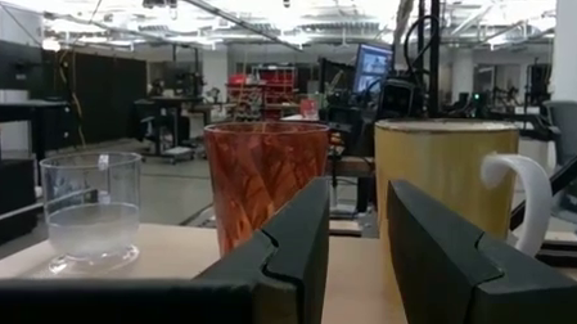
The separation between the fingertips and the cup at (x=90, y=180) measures 281 mm.
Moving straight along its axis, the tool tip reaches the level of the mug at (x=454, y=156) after 122 mm.
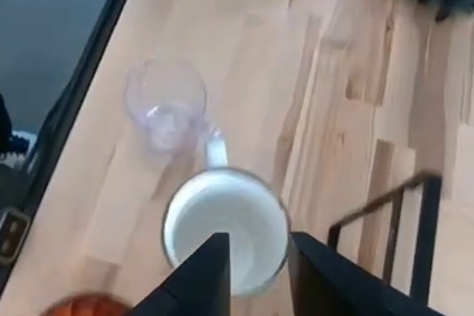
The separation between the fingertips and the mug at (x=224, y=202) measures 209 mm.
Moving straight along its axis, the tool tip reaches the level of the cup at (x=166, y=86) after 373 mm.
